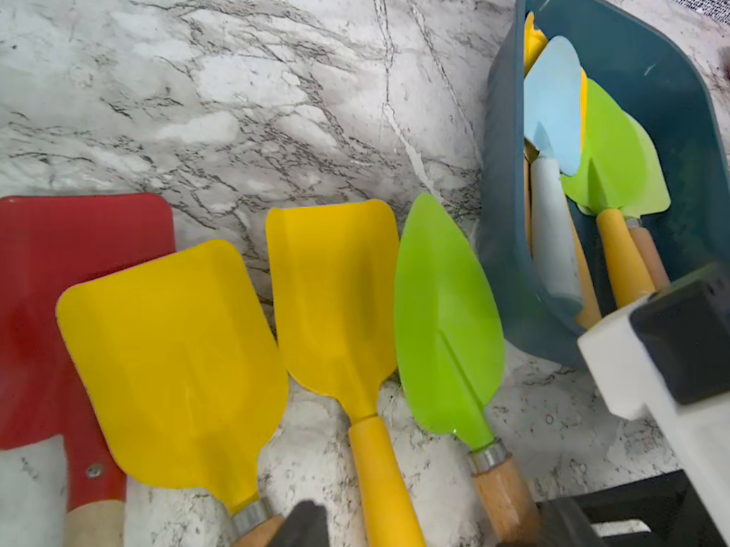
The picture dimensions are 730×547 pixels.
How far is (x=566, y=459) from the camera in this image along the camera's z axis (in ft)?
0.813

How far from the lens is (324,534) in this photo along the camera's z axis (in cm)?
9.5

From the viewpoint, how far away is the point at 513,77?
0.829 ft

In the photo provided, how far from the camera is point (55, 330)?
0.648 ft

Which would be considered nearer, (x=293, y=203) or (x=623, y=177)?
(x=293, y=203)

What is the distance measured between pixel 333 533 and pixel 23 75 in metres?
0.238

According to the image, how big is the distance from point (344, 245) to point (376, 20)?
17.0 centimetres

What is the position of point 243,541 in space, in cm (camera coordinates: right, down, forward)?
(-4.2, 9.1, 18.5)

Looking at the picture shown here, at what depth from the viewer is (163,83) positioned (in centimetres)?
25.5

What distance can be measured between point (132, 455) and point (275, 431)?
0.054m

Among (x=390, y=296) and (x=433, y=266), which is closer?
(x=433, y=266)

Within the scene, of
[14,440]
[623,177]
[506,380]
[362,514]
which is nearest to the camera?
[14,440]

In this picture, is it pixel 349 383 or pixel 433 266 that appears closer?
pixel 433 266

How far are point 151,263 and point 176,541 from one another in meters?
0.100

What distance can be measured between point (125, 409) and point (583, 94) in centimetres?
31.6

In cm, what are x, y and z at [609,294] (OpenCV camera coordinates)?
(16.3, 1.3, 29.6)

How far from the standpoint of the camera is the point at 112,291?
0.641 feet

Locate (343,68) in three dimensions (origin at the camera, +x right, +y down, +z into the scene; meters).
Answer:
(-0.011, -0.120, 0.294)

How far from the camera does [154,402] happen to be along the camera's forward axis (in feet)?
0.644

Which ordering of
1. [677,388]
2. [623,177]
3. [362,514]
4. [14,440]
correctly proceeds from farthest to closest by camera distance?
[623,177] > [362,514] > [14,440] > [677,388]

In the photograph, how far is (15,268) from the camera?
19.6 centimetres

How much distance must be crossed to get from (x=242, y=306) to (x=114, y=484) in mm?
72

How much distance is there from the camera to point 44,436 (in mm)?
191
